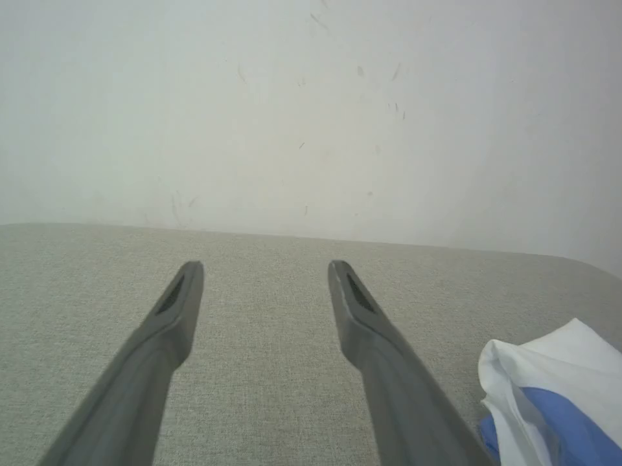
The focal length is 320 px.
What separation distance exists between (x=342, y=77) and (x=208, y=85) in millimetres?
228

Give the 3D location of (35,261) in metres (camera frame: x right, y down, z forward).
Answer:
(-0.318, 0.034, 0.335)

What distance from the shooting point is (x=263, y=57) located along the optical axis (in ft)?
1.683

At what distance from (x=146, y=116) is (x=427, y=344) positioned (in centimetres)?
53.9

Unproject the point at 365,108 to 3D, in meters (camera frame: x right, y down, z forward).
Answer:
(0.096, -0.225, 0.581)

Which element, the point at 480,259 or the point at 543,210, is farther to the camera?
the point at 543,210

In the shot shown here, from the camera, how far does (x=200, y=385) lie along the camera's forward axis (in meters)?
0.228

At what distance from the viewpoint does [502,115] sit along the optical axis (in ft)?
2.077

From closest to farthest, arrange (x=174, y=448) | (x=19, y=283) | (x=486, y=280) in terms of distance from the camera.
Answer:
1. (x=174, y=448)
2. (x=19, y=283)
3. (x=486, y=280)

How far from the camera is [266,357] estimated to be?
26.1 centimetres

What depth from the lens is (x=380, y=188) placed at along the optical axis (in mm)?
660

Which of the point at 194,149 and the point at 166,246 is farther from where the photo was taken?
the point at 194,149

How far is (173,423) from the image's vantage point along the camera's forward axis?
7.96 inches

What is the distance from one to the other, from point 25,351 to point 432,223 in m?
0.704

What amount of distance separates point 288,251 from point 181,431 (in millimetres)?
270

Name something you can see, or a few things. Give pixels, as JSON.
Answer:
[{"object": "garment", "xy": [570, 388]}]

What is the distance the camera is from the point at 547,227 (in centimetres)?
78.6

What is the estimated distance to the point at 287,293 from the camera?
1.122 feet
